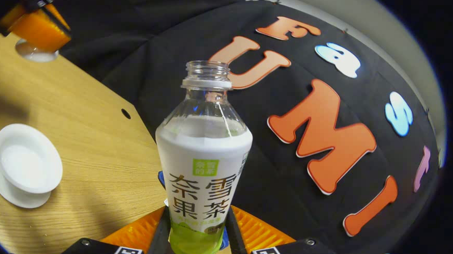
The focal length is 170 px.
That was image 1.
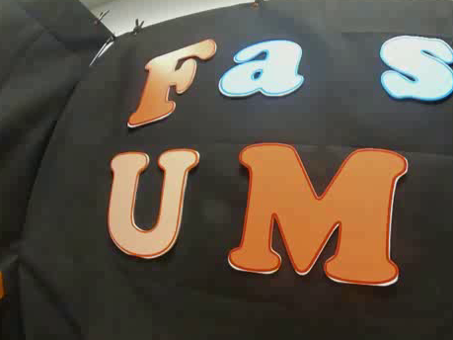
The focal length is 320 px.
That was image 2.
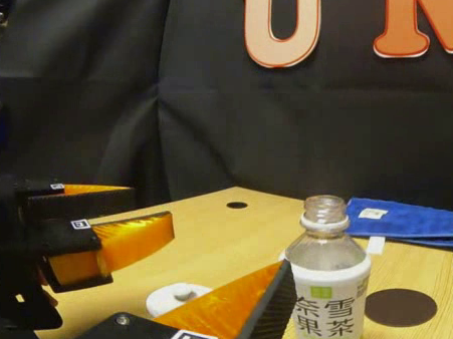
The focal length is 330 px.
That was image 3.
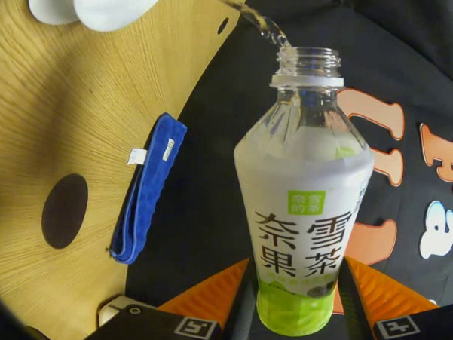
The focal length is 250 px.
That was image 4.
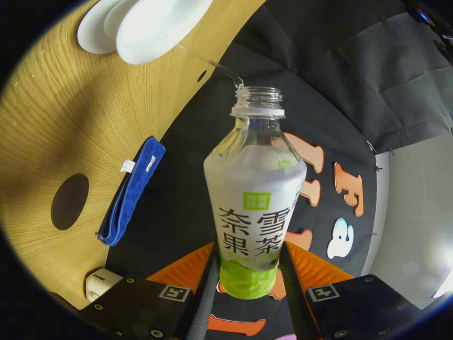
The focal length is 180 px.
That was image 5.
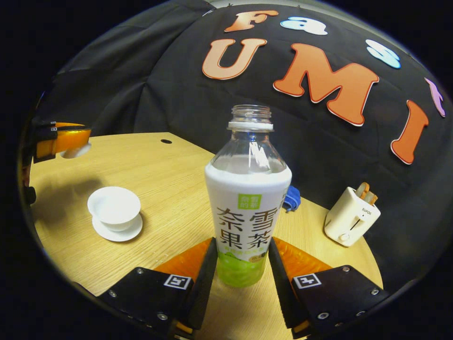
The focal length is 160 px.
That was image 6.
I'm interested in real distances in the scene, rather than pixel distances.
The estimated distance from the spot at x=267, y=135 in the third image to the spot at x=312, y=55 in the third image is 25.2 centimeters.
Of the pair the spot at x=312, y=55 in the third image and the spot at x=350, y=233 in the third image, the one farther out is the spot at x=312, y=55 in the third image.
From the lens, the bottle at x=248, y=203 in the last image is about 7.5 centimeters away.
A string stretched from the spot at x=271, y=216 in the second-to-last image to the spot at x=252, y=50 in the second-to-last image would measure 88.8 centimeters.
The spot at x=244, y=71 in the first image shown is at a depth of 62.1 centimeters.
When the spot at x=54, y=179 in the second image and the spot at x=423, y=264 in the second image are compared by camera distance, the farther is the spot at x=54, y=179 in the second image.
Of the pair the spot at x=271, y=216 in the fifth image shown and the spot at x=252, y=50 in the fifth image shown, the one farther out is the spot at x=252, y=50 in the fifth image shown.
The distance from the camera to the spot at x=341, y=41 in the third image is 58.9 centimeters.
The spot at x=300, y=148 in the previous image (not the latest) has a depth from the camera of 70.6 centimeters.
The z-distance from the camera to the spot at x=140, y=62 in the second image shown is 113.4 centimeters.
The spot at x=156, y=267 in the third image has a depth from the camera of 51.1 centimeters.
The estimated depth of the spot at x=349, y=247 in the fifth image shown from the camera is 74.0 centimeters.
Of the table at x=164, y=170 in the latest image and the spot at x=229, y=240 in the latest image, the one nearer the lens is the spot at x=229, y=240 in the latest image.
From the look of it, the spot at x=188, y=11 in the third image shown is 100.2 centimeters from the camera.
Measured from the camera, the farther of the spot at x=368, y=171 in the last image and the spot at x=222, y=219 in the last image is the spot at x=368, y=171 in the last image.
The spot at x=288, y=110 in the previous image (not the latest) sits 71.3 centimeters from the camera.
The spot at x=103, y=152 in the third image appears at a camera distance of 99.9 centimeters.
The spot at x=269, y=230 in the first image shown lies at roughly 9.4 centimeters from the camera.
